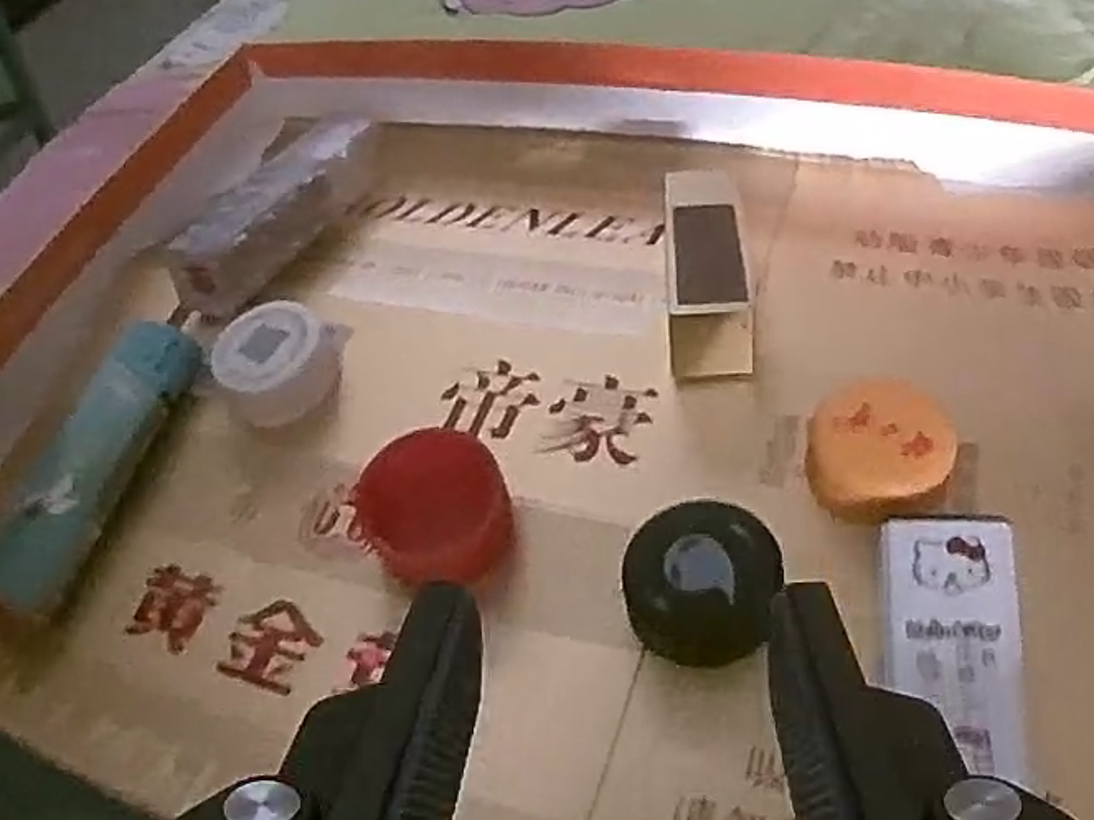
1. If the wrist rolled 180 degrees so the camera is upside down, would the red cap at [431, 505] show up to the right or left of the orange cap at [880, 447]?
right
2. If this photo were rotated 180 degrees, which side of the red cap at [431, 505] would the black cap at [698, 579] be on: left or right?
left
